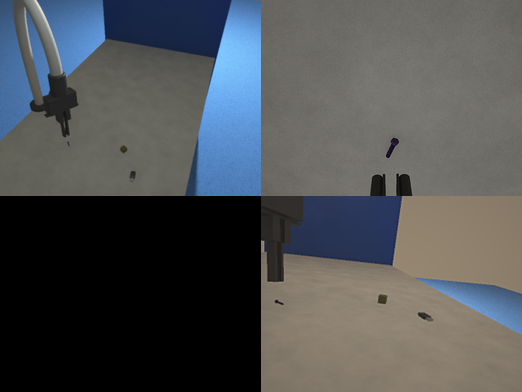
In three-dimensional space, how far apart are pixel (402, 20) and the bolt located at (394, 143)?
A. 9.4 centimetres
B. 13.4 centimetres
A. 9.4 centimetres
Compared with the bolt located at (394, 143), is pixel (265, 188) closer to the camera?
A. Yes
B. No
B. No
distance camera pixel (433, 96)
A. 26.0 centimetres
B. 125.5 centimetres
C. 11.8 centimetres
D. 57.1 centimetres
C. 11.8 centimetres
By what amount is pixel (496, 192) deeper than pixel (470, 147)?
A. 10.3 centimetres
B. 5.5 centimetres
C. 2.9 centimetres
C. 2.9 centimetres
How far away does pixel (402, 20) sit from the point where this was shot?
A. 3.4 centimetres
B. 9.5 centimetres
C. 2.0 centimetres
D. 5.6 centimetres
B. 9.5 centimetres
If I'm looking through this camera, how far away is pixel (453, 172)?
A. 23.1 centimetres
B. 33.5 centimetres
C. 48.4 centimetres
D. 16.0 centimetres
D. 16.0 centimetres
Is pixel (512, 77) less than 5 centimetres away from where the picture was taken?
A. No
B. Yes
A. No
how far is pixel (512, 77) from pixel (265, 188) in real life
A. 29.0 centimetres
B. 13.3 centimetres
A. 29.0 centimetres
